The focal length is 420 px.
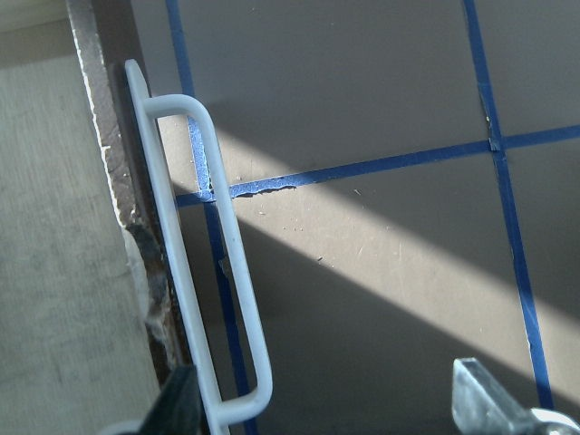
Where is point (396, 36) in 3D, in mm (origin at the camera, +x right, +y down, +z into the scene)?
(85, -148, 341)

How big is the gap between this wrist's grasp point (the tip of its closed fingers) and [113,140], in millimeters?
123

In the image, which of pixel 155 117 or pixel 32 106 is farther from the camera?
pixel 32 106

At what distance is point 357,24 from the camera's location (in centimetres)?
34.3

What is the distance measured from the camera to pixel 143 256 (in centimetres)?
18.6

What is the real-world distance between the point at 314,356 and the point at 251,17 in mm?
284

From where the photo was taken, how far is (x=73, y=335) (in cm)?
23.6

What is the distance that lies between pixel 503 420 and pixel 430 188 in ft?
0.81

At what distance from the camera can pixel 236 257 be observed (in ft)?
0.68

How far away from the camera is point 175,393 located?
0.12 m

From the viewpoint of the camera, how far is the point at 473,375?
132 millimetres

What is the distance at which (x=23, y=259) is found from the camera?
23.5cm

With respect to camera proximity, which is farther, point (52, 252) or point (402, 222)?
point (402, 222)

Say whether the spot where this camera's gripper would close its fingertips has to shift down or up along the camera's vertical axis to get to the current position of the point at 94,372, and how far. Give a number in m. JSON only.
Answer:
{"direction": "down", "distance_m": 0.028}

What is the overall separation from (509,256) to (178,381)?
11.49 inches

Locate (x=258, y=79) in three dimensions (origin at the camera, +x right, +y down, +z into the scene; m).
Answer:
(-0.027, -0.115, 0.348)

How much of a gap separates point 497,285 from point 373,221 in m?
0.11

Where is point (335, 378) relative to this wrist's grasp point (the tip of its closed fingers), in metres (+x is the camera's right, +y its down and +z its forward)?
(0.024, 0.072, 0.181)

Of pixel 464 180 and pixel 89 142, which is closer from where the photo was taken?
pixel 89 142

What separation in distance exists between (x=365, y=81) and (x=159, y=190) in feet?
0.71

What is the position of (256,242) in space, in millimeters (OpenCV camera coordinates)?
(-29, 19, 346)

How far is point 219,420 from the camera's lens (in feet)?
0.66

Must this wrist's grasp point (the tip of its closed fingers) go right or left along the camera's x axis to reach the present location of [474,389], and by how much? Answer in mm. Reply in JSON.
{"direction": "right", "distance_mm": 44}

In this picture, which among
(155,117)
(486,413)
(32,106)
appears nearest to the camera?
(486,413)

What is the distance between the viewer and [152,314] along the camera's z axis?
0.579 feet

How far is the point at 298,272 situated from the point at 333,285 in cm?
3.0

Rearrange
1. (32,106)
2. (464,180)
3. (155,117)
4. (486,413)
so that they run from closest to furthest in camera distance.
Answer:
(486,413), (155,117), (32,106), (464,180)
